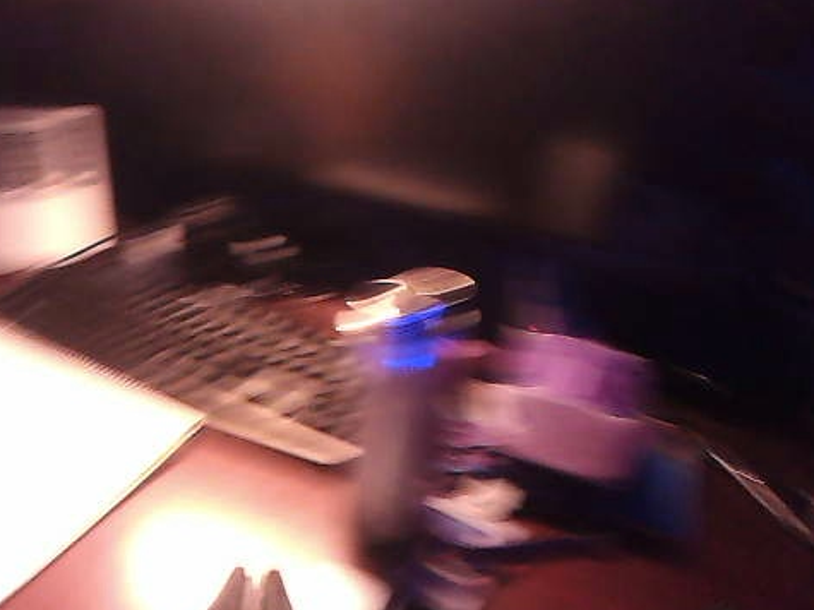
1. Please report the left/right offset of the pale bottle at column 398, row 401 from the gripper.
2.0 in to the right
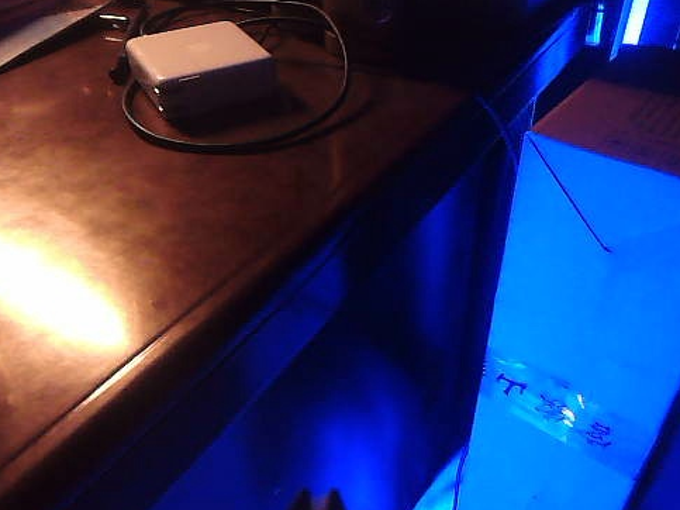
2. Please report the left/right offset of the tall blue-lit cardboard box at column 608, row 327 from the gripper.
5.4 in to the right
